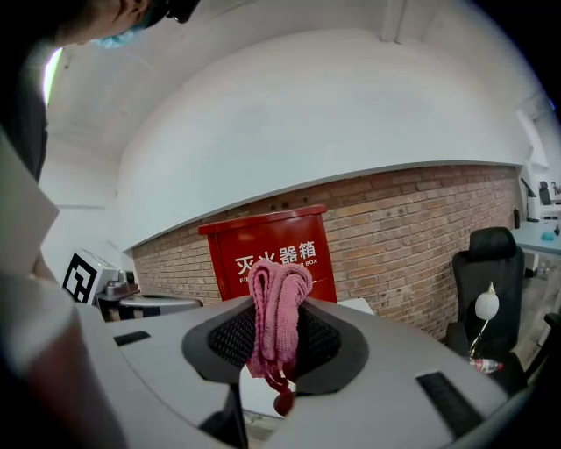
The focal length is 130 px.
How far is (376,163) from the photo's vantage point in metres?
0.511

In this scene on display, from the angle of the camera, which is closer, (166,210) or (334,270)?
(334,270)

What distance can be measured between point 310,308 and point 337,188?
74.0 cm

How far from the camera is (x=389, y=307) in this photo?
610 millimetres

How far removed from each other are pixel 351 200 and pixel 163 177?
1.454m

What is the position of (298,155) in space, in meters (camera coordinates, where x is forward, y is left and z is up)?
(0.610, -0.100, 0.368)

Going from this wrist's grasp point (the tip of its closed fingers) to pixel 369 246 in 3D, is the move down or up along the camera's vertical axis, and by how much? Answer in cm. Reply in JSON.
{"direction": "down", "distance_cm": 4.7}

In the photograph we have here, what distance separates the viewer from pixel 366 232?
25.83 inches

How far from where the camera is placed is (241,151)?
2.269 feet

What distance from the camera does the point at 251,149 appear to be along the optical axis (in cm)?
67.7

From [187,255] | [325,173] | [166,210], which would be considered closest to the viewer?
[325,173]

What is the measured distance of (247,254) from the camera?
0.331 meters

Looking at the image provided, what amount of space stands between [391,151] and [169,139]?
168.2 centimetres

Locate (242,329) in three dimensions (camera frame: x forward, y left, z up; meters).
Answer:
(0.077, 0.025, -0.069)

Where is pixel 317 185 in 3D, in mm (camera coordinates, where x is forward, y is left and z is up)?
(721, -225, 250)

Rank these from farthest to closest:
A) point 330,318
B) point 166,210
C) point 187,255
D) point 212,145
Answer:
1. point 187,255
2. point 166,210
3. point 212,145
4. point 330,318

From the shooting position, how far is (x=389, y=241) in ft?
2.035

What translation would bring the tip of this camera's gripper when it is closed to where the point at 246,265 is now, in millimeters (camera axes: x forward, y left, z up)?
(222, 75, -40)

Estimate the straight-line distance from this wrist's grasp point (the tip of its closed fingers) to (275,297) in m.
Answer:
0.022

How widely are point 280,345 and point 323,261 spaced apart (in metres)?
0.329

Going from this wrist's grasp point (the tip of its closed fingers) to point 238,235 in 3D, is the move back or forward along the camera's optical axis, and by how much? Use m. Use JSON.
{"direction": "forward", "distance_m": 0.223}

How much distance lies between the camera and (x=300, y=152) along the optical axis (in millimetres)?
607

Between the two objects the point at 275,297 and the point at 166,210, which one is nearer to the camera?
the point at 275,297

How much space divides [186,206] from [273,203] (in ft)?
2.011

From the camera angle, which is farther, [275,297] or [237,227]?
[237,227]

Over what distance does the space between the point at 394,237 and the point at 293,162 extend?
27.60 inches

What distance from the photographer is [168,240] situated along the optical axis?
41.00 inches
